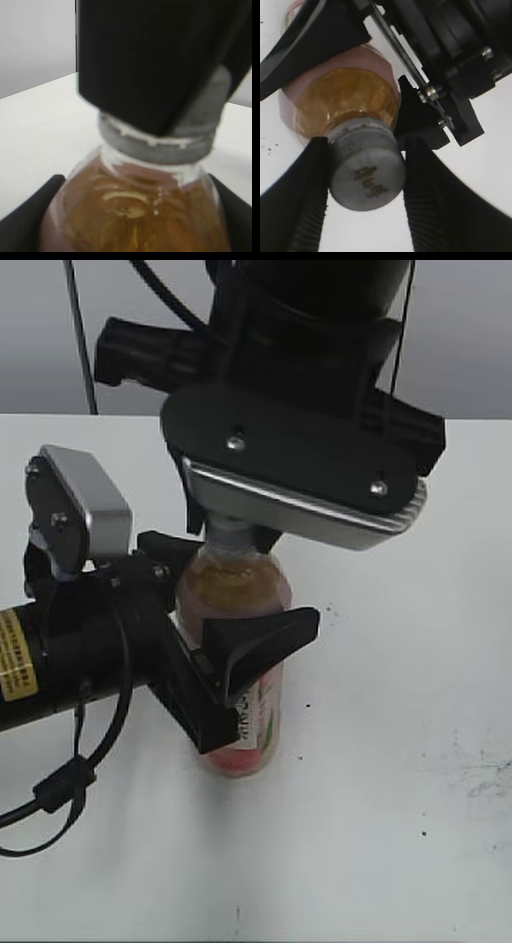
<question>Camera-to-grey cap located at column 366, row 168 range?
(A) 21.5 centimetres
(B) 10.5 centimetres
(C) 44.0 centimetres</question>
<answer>(B)</answer>
